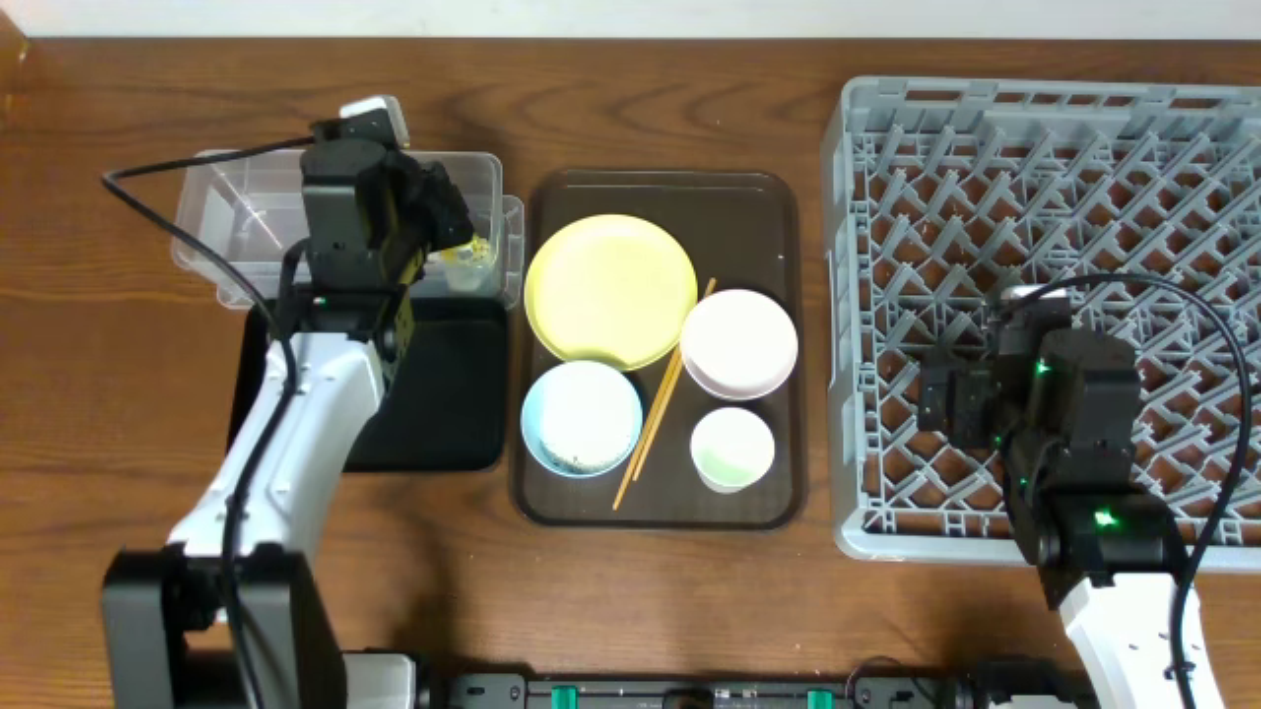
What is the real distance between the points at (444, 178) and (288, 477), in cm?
31.0
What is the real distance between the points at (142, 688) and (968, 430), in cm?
58.1
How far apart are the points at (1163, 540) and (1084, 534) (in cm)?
4.5
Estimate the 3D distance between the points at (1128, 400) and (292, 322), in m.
0.530
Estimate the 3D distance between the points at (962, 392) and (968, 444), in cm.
4.8
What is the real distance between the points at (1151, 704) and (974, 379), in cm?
27.1
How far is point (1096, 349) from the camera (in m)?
0.578
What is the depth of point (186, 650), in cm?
46.9
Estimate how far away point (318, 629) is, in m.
0.456
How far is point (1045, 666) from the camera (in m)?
0.699
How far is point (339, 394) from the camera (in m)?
0.544
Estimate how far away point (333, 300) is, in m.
0.609
